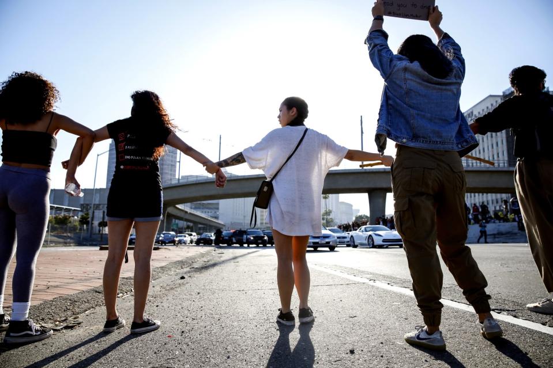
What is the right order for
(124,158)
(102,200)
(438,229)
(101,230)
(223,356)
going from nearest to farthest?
(223,356)
(438,229)
(124,158)
(101,230)
(102,200)

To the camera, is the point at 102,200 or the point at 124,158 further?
the point at 102,200

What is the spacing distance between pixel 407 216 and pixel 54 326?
2.84 meters

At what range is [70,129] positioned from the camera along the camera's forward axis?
302cm

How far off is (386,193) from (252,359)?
4127cm

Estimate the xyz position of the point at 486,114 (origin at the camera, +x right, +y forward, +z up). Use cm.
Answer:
(164, 286, 54)

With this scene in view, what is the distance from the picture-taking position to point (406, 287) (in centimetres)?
437

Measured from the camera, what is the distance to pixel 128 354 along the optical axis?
2180 mm

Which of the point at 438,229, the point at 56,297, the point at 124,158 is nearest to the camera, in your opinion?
the point at 438,229

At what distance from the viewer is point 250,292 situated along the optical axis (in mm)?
4422

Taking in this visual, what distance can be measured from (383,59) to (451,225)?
1.26 m

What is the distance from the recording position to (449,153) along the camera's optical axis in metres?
2.44

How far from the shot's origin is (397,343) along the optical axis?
2264 mm

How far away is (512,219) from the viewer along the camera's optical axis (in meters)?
28.9

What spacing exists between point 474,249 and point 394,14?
42.6 ft

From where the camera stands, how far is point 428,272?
7.34 feet

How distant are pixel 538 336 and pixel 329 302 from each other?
182cm

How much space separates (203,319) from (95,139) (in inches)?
69.2

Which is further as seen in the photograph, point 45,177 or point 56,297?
point 56,297

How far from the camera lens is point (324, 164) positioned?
10.8 feet

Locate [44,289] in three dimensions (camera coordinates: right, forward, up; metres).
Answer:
(-2.72, 4.28, -1.23)

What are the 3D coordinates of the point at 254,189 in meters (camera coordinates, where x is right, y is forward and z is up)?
(-2.61, 43.59, -0.62)
